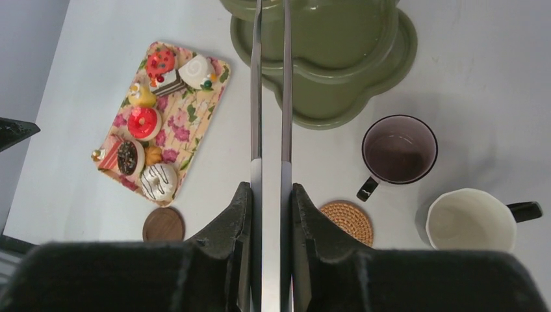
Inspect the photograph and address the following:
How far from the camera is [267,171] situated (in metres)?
0.481

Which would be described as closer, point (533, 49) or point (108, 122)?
point (533, 49)

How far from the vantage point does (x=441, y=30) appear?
1.445 ft

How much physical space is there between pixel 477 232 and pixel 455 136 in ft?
0.463

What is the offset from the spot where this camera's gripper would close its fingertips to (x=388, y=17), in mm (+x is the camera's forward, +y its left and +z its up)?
(171, -129, 176)

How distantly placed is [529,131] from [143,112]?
627 millimetres

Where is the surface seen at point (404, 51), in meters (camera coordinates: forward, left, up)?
(0.440, -0.200, 0.166)

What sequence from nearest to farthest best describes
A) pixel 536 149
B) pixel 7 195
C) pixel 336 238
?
1. pixel 336 238
2. pixel 536 149
3. pixel 7 195

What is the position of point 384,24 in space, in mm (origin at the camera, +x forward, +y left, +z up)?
(322, -123, 152)

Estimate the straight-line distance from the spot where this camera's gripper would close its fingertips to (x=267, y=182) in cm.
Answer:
32.9

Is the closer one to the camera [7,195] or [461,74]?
[461,74]

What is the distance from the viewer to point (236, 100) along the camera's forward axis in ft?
1.718

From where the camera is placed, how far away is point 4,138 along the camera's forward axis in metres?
0.343

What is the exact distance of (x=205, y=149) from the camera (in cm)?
52.5

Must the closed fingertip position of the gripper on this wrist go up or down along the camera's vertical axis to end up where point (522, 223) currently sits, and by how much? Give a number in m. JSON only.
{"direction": "down", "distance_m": 0.073}

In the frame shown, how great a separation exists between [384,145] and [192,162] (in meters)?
0.340

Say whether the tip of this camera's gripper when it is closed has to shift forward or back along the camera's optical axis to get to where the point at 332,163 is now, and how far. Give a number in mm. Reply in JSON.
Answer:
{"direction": "forward", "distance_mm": 304}

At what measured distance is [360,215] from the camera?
0.423 meters

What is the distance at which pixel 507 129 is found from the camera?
0.392m

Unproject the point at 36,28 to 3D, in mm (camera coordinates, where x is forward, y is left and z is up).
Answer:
(697, 607, 321)

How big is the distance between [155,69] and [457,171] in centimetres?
55.8

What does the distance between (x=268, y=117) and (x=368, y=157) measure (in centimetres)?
18.7

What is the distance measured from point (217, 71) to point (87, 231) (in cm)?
42.3

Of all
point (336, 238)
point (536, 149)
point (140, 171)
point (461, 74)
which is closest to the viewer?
point (336, 238)

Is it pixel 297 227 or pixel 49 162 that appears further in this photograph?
pixel 49 162

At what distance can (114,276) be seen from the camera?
0.031 metres

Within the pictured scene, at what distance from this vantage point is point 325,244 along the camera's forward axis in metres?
0.074
